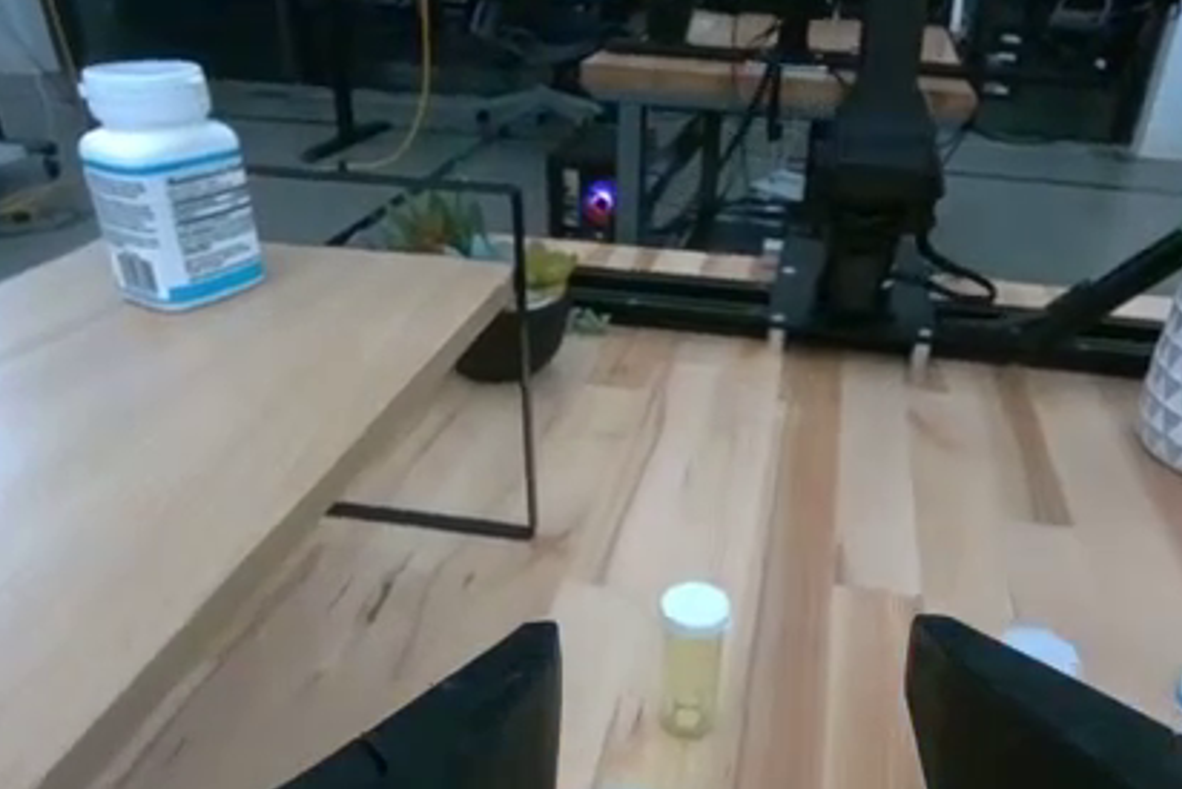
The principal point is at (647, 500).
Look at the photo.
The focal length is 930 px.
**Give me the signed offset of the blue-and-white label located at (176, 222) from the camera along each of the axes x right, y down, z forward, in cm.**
[-17.4, -10.3, 34.0]

